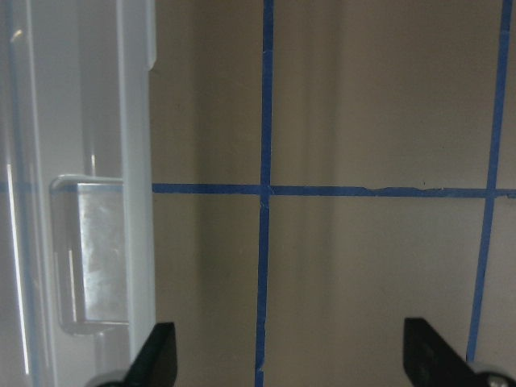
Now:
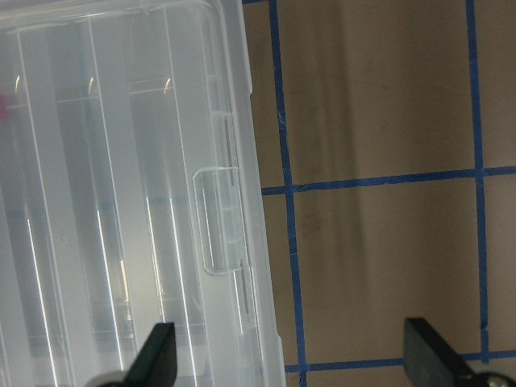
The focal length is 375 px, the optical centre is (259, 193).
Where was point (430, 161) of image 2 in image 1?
[206, 170]
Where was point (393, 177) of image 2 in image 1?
[160, 185]
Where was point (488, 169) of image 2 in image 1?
[276, 187]
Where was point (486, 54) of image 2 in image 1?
[283, 44]
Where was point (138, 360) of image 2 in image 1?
on the gripper
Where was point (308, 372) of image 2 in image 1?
out of view
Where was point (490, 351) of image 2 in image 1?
out of view
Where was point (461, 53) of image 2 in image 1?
[253, 39]
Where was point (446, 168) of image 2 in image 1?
[225, 180]
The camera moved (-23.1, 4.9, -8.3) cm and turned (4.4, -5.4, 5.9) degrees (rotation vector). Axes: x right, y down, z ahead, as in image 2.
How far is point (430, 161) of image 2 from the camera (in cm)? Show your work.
Same point in image 1: (206, 170)
Lens distortion: small
With the camera's turn undone = (206, 170) rotated by (-4.4, 5.4, -5.9) degrees = (241, 203)
Parallax in x = 241 − 430 = -189 px
Pixels from centre = 241 − 259 = -18 px
Depth = (focal length × move right − pixels from centre × move ahead) ÷ parallax = (375 × (-23.1) − (-18) × (-8.3)) ÷ (-189) = (-8662.5 − 149.4) ÷ (-189) = -8811.9 ÷ (-189) = 46.6 cm
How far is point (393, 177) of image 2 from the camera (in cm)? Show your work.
Same point in image 1: (160, 185)
Lens distortion: small
With the camera's turn undone = (160, 185) rotated by (-4.4, 5.4, -5.9) degrees = (198, 222)
Parallax in x = 198 − 393 = -195 px
Pixels from centre = 198 − 259 = -61 px
Depth = (focal length × move right − pixels from centre × move ahead) ÷ parallax = (375 × (-23.1) − (-61) × (-8.3)) ÷ (-195) = (-8662.5 − 506.3) ÷ (-195) = -9168.8 ÷ (-195) = 47.0 cm
